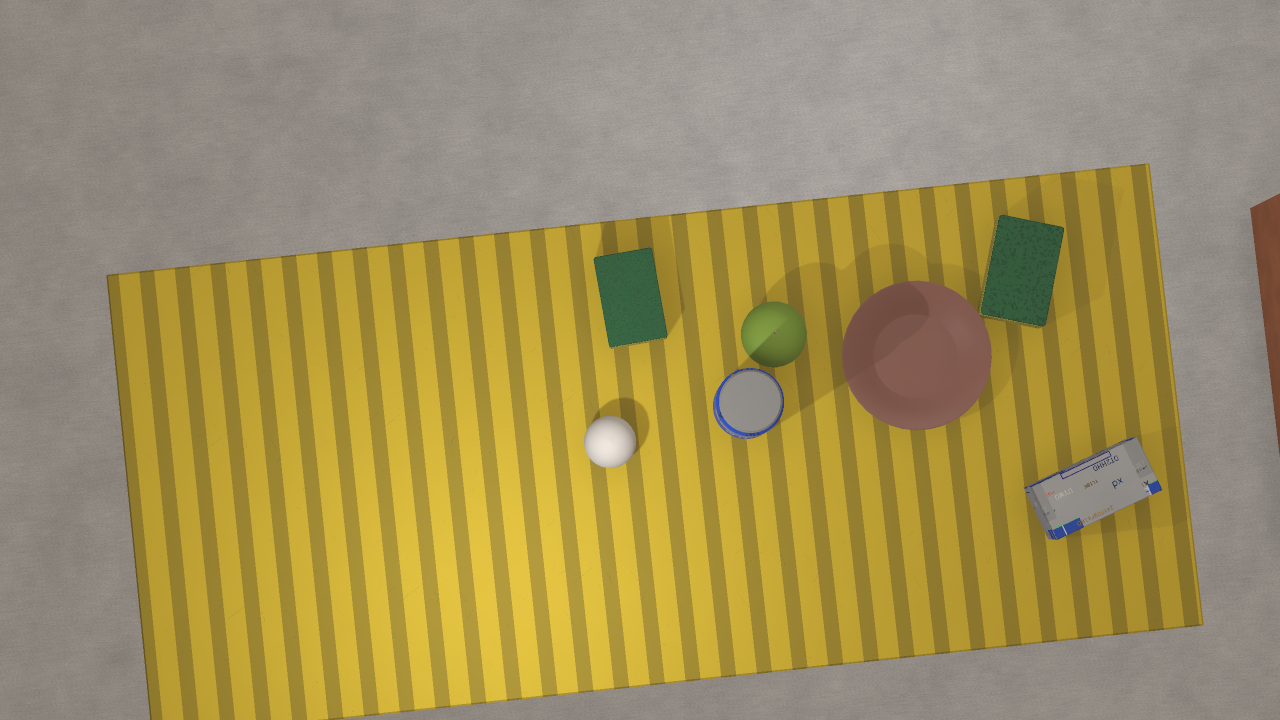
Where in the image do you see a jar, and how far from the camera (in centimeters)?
(748, 403), 312.7 centimeters

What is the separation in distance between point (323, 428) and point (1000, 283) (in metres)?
0.753

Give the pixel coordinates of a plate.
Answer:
(916, 355)

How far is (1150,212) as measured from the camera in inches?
129.26

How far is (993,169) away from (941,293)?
0.943 meters

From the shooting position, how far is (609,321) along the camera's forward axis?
323.7 centimetres

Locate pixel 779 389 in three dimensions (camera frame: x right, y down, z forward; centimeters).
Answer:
(14.6, 3.1, 312.9)

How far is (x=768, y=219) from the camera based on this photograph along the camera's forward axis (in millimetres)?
3282

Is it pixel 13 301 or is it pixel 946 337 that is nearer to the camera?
pixel 946 337

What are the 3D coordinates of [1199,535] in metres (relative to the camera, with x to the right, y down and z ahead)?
(0.775, 0.243, 4.142)

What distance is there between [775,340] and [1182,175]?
3.810 feet

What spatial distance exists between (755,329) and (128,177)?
1284 mm

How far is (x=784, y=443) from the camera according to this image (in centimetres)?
326.9

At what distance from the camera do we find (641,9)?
4.179m

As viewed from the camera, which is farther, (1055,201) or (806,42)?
(806,42)

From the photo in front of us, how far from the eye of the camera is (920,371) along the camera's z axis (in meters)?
3.269

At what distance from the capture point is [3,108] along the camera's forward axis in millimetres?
4169

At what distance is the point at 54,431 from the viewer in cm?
414.5

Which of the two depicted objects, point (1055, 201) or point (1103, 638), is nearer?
point (1055, 201)
